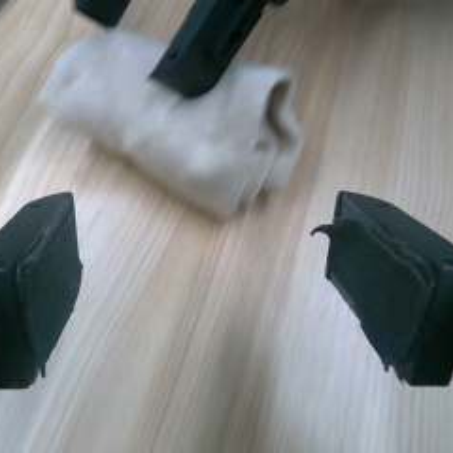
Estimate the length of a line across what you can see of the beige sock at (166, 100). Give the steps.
Real size ~ 10.2 cm
Edges: (66, 50), (294, 164)
Size in the image = sqrt((294 - 66)**2 + (164 - 50)**2) = 255 px
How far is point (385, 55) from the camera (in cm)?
20.5
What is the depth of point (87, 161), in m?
0.18
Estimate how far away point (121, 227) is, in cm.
16.4
